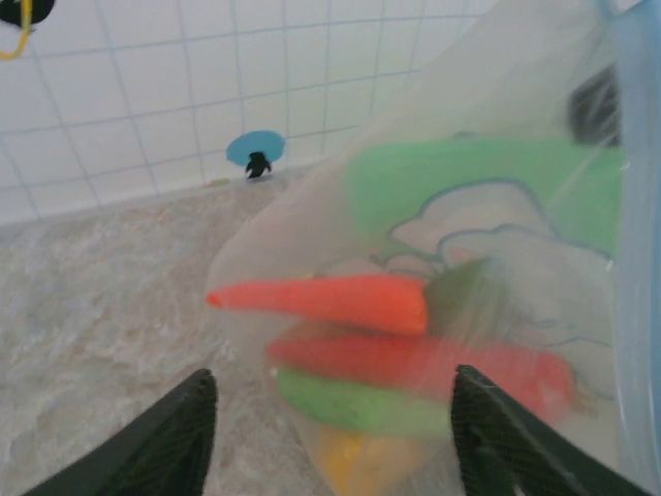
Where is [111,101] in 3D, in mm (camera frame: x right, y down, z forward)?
(-268, -182, 492)

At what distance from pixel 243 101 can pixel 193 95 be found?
0.066m

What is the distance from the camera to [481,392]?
77mm

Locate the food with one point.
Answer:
[351, 305]

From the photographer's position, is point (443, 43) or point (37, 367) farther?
point (443, 43)

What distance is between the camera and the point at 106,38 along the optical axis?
1.473 ft

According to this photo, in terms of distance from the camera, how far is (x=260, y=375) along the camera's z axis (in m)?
0.377

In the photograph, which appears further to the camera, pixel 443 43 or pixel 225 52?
pixel 443 43

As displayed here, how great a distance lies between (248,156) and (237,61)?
140mm

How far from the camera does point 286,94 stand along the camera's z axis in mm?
575

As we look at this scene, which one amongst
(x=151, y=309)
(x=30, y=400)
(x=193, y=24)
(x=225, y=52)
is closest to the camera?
(x=30, y=400)

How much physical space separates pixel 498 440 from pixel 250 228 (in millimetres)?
494

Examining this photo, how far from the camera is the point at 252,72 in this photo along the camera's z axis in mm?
536

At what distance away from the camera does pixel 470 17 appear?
60.4 centimetres

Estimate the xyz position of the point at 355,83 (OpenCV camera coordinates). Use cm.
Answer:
(4.0, -24.9, 60.4)

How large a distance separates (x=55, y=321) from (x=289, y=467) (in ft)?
0.931

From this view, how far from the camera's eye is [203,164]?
0.595 m

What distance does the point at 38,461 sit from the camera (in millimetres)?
317
